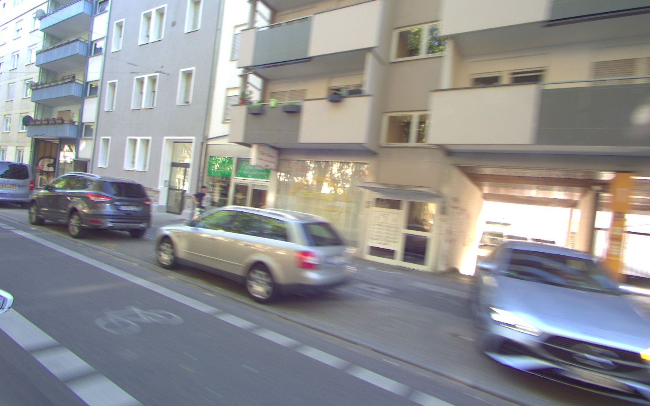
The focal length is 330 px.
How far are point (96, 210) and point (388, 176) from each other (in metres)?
8.42

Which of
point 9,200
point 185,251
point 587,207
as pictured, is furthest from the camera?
point 9,200

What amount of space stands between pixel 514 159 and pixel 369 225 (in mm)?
4643

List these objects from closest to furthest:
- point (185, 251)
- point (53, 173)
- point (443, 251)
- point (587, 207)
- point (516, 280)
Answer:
point (516, 280) < point (185, 251) < point (443, 251) < point (587, 207) < point (53, 173)

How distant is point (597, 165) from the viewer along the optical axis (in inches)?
325

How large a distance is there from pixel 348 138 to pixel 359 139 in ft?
1.18

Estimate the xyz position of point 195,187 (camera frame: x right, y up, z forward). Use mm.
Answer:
(-6211, 1118, 15804)

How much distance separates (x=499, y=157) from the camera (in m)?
9.37

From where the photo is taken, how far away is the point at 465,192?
40.2 ft

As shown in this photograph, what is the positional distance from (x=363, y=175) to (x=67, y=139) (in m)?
22.4

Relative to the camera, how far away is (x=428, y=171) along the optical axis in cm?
1039

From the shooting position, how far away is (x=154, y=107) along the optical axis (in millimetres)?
17861

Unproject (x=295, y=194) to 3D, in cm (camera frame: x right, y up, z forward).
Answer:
(-124, 66, 1312)

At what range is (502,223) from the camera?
41.3 metres

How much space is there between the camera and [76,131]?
22585 mm

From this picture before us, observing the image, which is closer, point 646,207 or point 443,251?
point 443,251

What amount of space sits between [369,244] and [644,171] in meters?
7.16

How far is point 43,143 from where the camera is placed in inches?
1056

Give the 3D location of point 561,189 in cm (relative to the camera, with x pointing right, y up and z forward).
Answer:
(833, 78, 1186)

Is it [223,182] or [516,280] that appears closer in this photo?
[516,280]

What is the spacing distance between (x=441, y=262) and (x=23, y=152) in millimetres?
34770

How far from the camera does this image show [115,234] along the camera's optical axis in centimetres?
1044

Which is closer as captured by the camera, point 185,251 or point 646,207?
point 185,251
